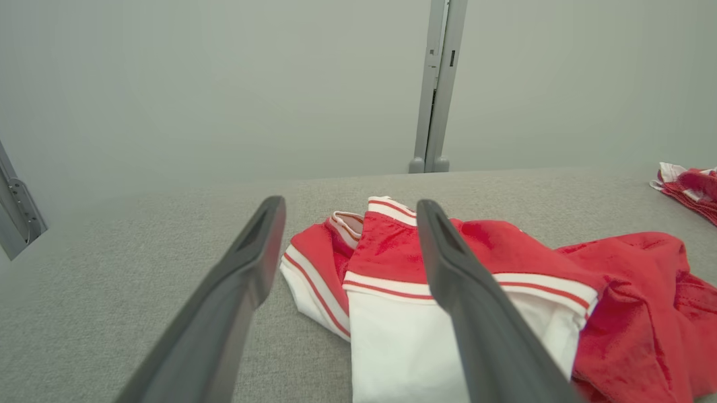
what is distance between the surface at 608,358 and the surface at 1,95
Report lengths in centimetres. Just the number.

102.4

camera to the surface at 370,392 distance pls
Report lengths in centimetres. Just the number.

18.3

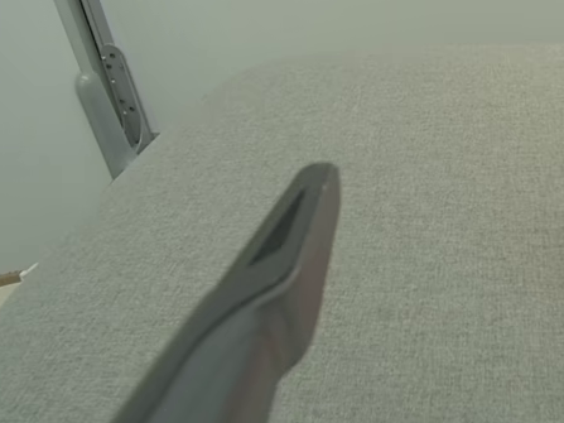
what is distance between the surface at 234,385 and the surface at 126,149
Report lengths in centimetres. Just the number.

95.5

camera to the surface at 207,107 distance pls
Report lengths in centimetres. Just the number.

51.3

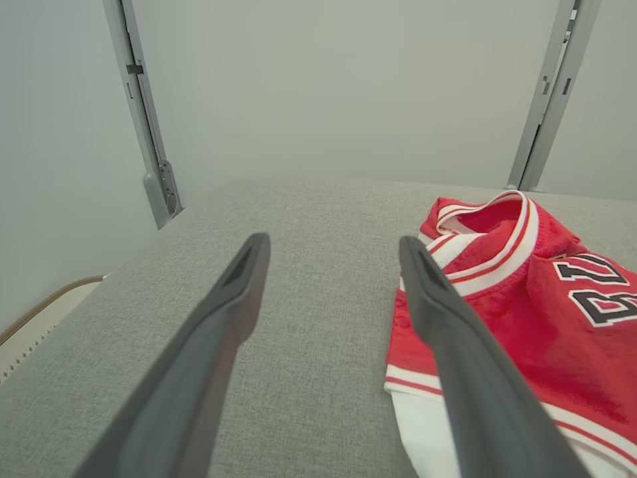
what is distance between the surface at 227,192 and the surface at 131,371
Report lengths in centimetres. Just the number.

30.6

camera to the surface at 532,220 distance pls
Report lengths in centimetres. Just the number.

24.1

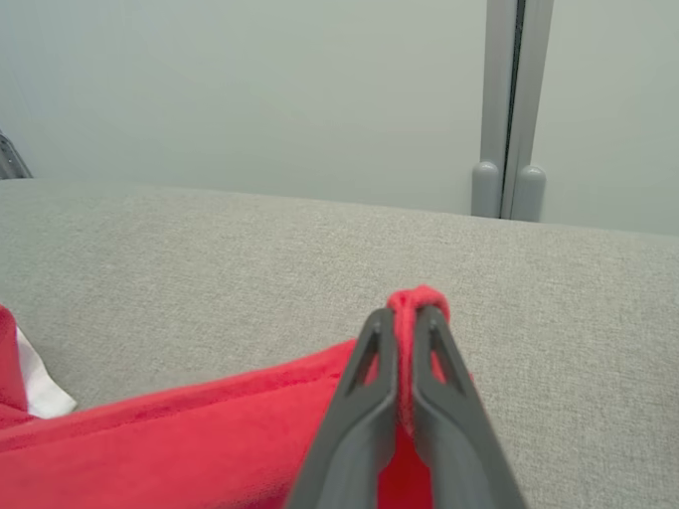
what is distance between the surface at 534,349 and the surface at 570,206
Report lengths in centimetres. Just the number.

50.1

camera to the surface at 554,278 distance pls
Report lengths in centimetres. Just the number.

33.2

